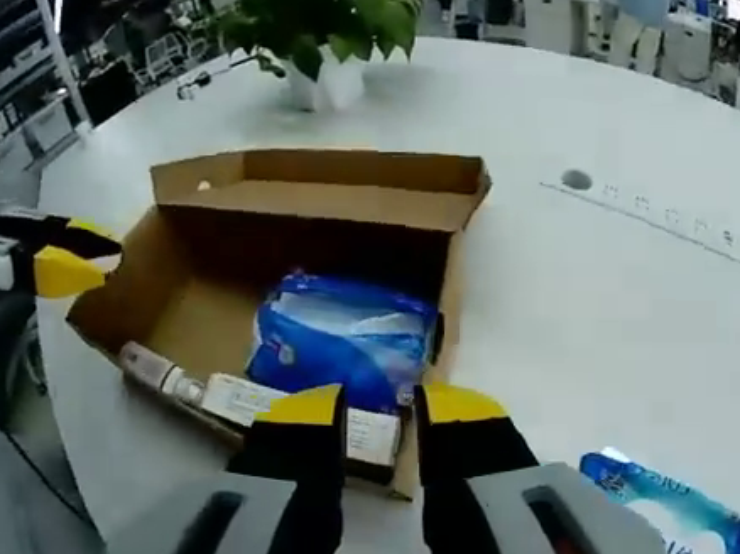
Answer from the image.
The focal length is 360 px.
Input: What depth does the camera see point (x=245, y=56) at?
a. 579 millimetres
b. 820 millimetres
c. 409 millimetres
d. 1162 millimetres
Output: d
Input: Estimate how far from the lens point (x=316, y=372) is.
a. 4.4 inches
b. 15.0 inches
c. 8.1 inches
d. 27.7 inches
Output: c
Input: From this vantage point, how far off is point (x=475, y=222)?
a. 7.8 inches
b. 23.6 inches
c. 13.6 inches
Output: c
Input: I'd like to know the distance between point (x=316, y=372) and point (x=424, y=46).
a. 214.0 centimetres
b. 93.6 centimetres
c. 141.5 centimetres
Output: b
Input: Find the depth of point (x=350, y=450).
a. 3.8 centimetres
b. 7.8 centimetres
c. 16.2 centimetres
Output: c
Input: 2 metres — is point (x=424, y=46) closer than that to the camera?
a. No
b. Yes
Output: b
